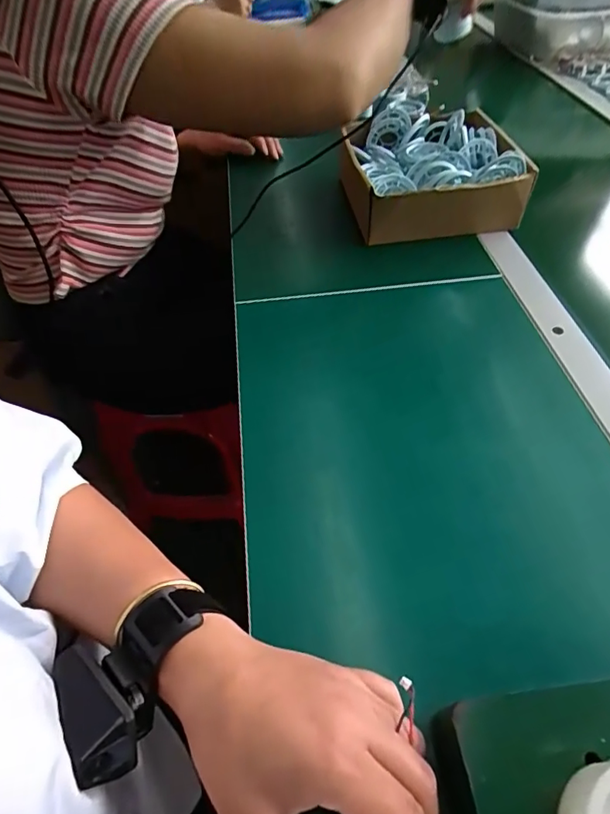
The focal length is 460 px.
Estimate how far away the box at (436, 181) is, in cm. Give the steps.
Endpoints: (340, 166), (538, 166)
Physical span ~ 26.7 cm
Span in pixels = 538 - 340 = 198 px
Depth = focal length * physical span / span in pixels = 460 * 26.7 / 198 = 62.0 cm
